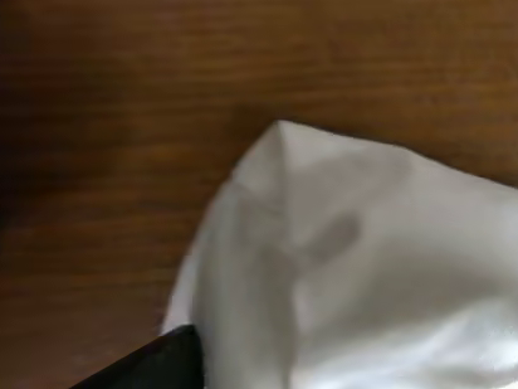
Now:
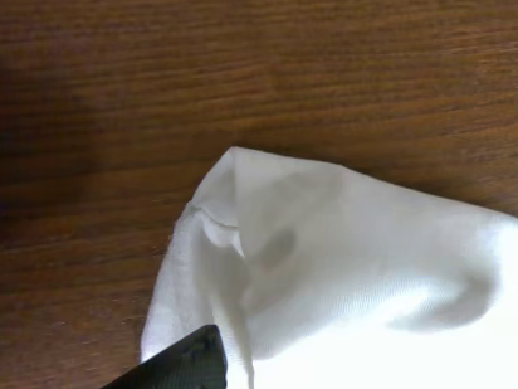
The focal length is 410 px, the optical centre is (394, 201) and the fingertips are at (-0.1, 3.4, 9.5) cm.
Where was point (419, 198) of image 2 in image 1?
[498, 190]
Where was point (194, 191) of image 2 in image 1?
[232, 169]
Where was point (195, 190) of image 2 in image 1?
[233, 168]
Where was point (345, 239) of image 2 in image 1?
[411, 229]
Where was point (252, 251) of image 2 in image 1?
[299, 237]
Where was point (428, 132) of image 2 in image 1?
[497, 119]
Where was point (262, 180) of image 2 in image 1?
[314, 160]
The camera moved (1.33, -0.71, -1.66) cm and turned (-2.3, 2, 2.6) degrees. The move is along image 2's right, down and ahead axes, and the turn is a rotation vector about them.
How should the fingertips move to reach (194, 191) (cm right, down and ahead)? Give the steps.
Match in image 1: (232, 169)
Lens distortion: small
Corrected for the turn = (232, 169) rotated by (2.3, -2, -2.6) degrees = (213, 160)
Shift in y = 160 - 191 = -31 px
Pixels from centre = 160 - 201 = -41 px
Depth = (focal length × move down - pixels from centre × move ahead) / shift = (410 × (-0.71) - (-41) × (-1.66)) / (-31) = (-291.1 - 68.06) / (-31) = -359.16 / (-31) = 11.6 cm
Right of the camera = (x - centre x) × depth / focal length = (194 - 394) × 11.6 / 410 = -5.7 cm
Down from the camera = (y - centre y) × depth / focal length = (191 - 201) × 11.6 / 410 = -0.3 cm
Offset = (right, down, depth) - fingertips = (-5.7, -0.3, 11.6) - (-0.1, 3.4, 9.5) = (-5.6, -3.7, 2.1) cm
Between the fingers? no
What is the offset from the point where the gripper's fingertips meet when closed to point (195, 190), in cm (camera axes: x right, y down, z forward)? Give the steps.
Match in image 1: (233, 168)
Lens distortion: small
Corrected for the turn = (233, 168) rotated by (2.3, -2, -2.6) degrees = (214, 159)
Shift in y = 159 - 190 = -31 px
Pixels from centre = 159 - 201 = -42 px
Depth = (focal length × move down - pixels from centre × move ahead) / shift = (410 × (-0.71) - (-42) × (-1.66)) / (-31) = (-291.1 - 69.72) / (-31) = -360.82 / (-31) = 11.6 cm
Right of the camera = (x - centre x) × depth / focal length = (195 - 394) × 11.6 / 410 = -5.6 cm
Down from the camera = (y - centre y) × depth / focal length = (190 - 201) × 11.6 / 410 = -0.3 cm
Offset = (right, down, depth) - fingertips = (-5.6, -0.3, 11.6) - (-0.1, 3.4, 9.5) = (-5.5, -3.7, 2.1) cm
Between the fingers? no
